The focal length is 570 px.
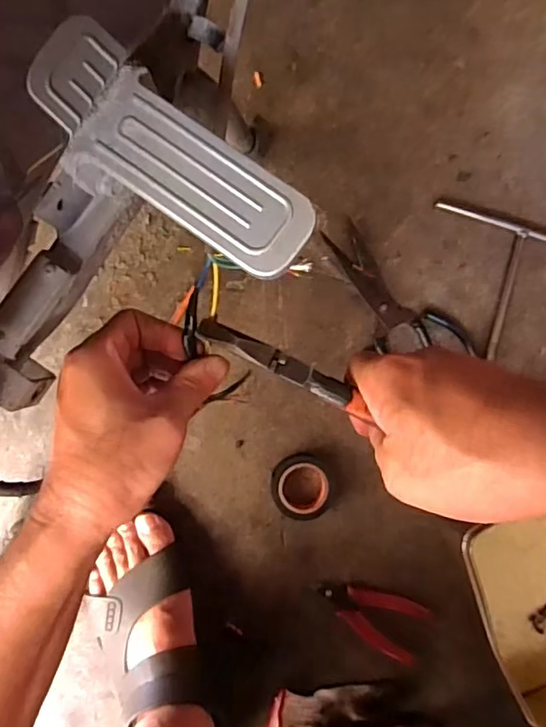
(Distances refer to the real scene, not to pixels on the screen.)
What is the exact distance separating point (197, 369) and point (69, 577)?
0.12 m

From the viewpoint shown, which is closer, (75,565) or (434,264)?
(75,565)

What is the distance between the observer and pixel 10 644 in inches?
10.58

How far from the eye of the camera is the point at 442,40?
0.60 metres

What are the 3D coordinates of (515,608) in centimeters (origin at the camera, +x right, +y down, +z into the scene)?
(25.3, 25.6, 60.0)

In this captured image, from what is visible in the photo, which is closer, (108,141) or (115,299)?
(108,141)

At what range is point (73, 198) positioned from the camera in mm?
273

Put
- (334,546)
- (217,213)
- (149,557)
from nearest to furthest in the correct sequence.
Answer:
1. (217,213)
2. (149,557)
3. (334,546)

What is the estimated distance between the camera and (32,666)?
0.28 m

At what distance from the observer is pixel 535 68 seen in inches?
24.11

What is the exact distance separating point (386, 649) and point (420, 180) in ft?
1.56

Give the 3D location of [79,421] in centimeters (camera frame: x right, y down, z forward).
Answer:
(-9.7, 2.9, 28.1)

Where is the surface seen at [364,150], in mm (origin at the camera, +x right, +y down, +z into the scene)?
(94, -220, 585)

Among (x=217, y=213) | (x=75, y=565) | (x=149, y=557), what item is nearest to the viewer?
(x=217, y=213)

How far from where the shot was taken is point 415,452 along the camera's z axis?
0.786 ft

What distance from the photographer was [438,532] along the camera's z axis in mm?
576

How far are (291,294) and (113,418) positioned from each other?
324mm

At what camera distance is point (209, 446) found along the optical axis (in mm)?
564

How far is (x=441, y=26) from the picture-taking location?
60.2cm

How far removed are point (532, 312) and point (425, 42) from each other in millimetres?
306

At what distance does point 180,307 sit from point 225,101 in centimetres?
28.8

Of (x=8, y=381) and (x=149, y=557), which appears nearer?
(x=8, y=381)

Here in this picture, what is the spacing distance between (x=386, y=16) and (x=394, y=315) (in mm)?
314
